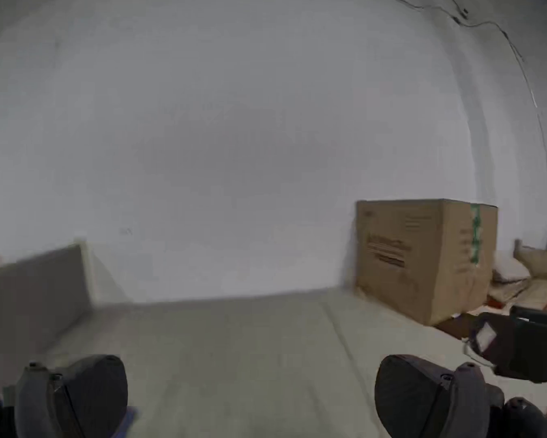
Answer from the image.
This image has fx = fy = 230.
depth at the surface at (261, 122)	114.0 cm.
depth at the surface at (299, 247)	120.6 cm.
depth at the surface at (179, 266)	105.4 cm.
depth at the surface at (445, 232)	70.2 cm.
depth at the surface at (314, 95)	120.2 cm.
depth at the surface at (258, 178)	114.5 cm.
